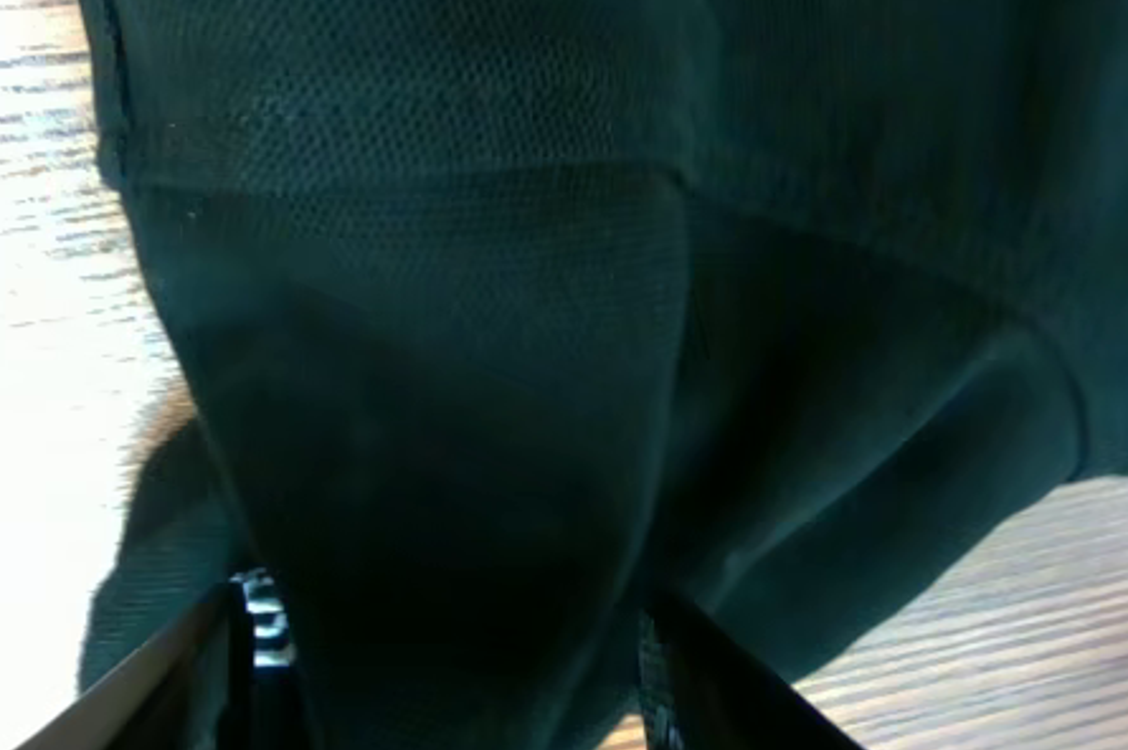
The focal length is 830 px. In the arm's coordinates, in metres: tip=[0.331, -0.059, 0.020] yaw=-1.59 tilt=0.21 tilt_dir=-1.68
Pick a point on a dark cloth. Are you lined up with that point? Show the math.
Dark cloth: pixel (865, 153)
Going straight down, the gripper lands at: (438, 600)
Error right in the image ≈ 0.063 m
Error up in the image ≈ 0.045 m
Image right, in the arm's axes = (cos(yaw), sin(yaw)) = (cos(-1.59), sin(-1.59)) = (-0.019, -1.000)
Image up, in the arm's axes = (-sin(yaw), cos(yaw)) = (1.000, -0.019)
Move = error right × image right + error up × image up = 0.063 × (-0.019, -1.000) + 0.045 × (1.000, -0.019) = (0.044, -0.064) m
Goal = tip + move = (0.331, -0.059) + (0.044, -0.064) = (0.375, -0.123) m
Distance to move = √(0.044² + (-0.064)²) = 0.078 m
Lined up (within 0.02 m)? 0.078 ≥ 0.02, so no
